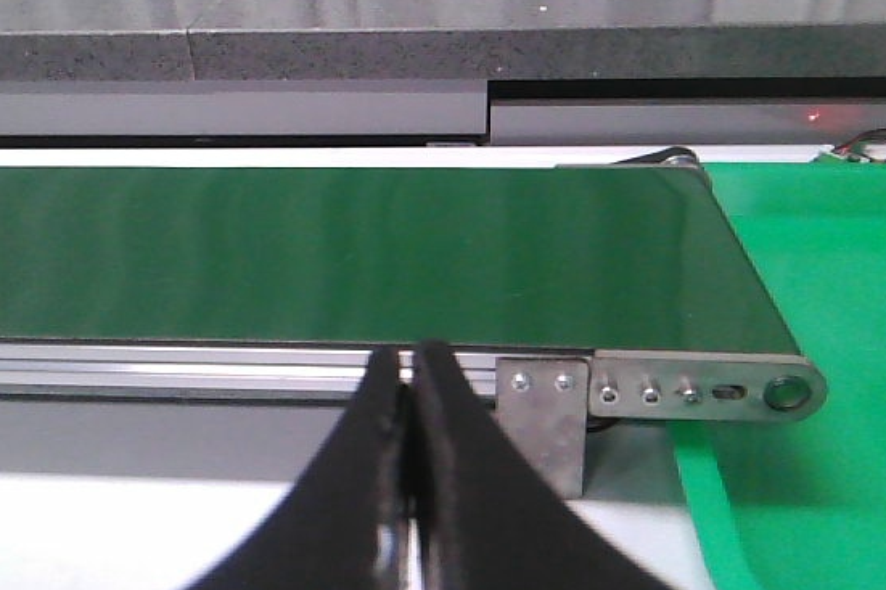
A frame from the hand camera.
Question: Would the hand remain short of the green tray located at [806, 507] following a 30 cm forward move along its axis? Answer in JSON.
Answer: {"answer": false}

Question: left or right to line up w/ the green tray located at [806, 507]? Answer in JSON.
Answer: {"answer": "right"}

